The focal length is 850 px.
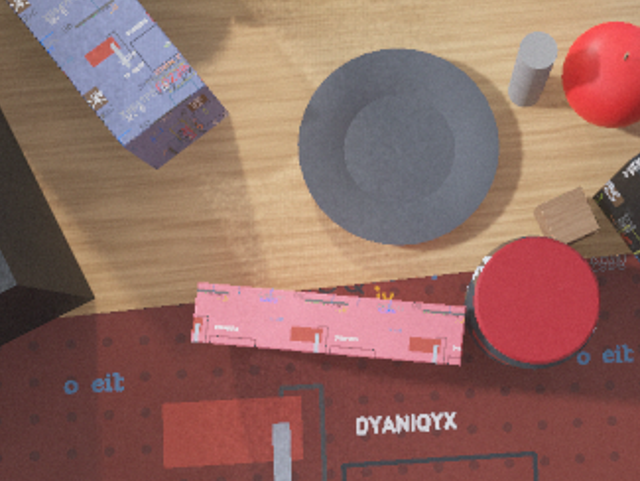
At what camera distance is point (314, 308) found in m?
0.554

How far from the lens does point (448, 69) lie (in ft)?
2.132

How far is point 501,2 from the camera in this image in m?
0.666

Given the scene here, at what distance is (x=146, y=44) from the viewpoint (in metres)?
0.621

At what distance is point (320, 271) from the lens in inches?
25.81

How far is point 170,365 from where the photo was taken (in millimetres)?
661

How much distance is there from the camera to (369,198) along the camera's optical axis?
25.70 inches

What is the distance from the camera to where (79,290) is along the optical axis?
652 mm

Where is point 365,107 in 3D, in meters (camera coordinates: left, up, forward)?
(-0.037, 0.102, 0.664)

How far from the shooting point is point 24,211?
634 millimetres
